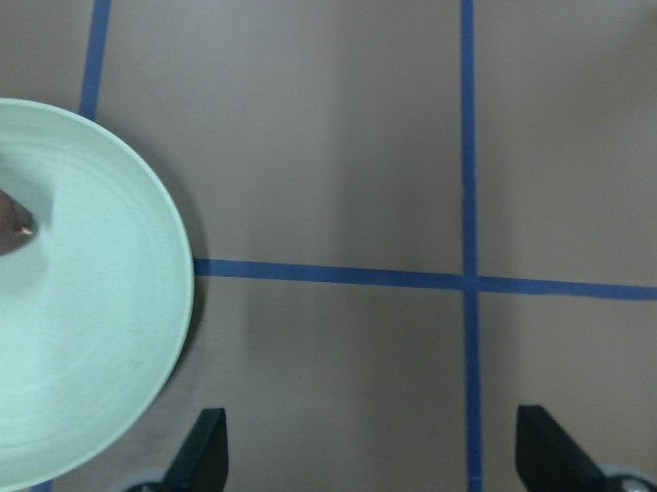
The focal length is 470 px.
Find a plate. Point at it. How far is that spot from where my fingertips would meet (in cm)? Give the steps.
Where the fingertips would meet: at (367, 417), depth ≈ 16.0 cm
Plate: at (97, 292), depth ≈ 26.6 cm
Forward = object depth - fingertip depth = 26.6 - 16.0 = 10.6 cm
Right of the fingertips ≈ -14.4 cm
Down from the fingertips ≈ -3.2 cm
Total distance = √(forward² + right² + down²) = √(10.6² + (-14.4)² + (-3.2)²) = 18.2 cm
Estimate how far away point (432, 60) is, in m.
0.326
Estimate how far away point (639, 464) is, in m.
0.304
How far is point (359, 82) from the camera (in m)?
0.315
